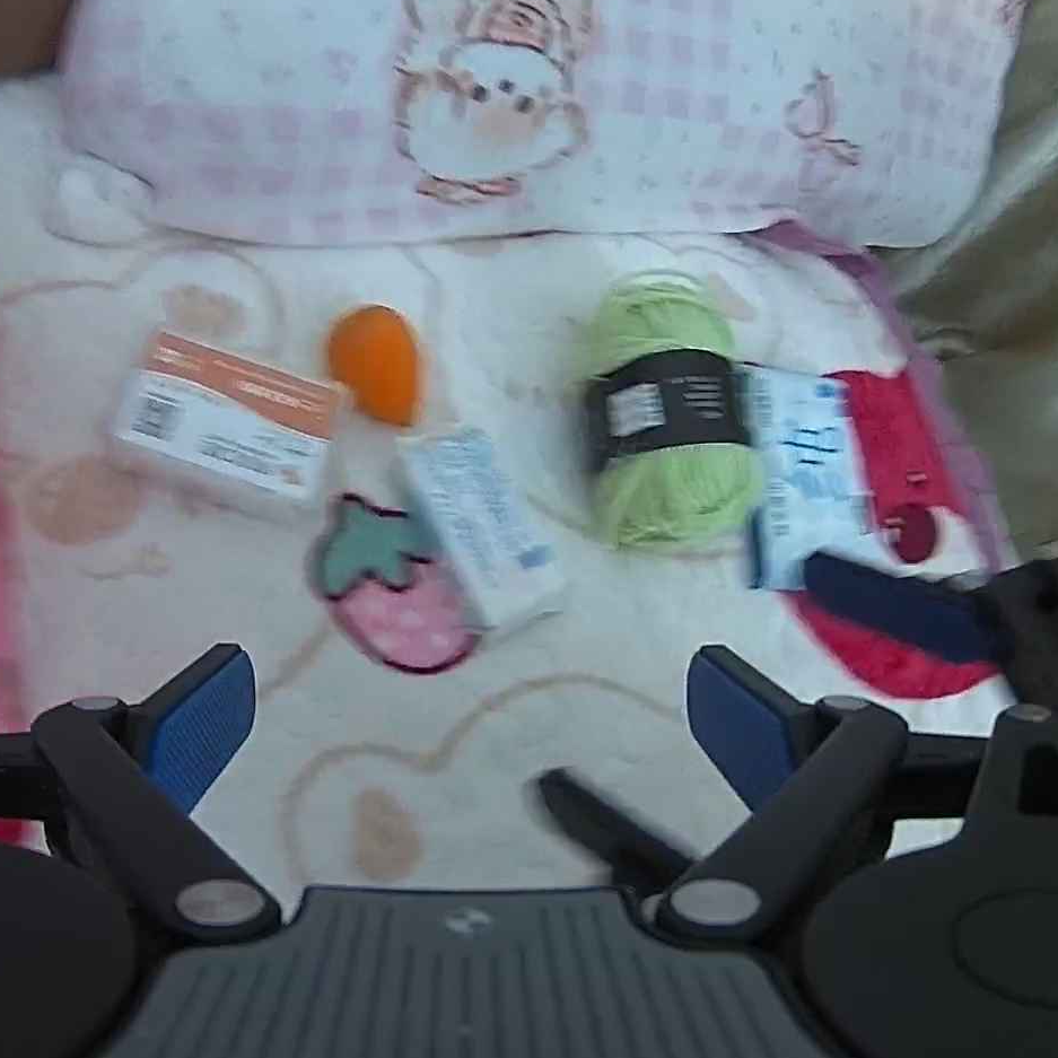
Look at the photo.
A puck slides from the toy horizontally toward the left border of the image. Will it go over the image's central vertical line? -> no
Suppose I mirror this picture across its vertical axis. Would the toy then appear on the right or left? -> right
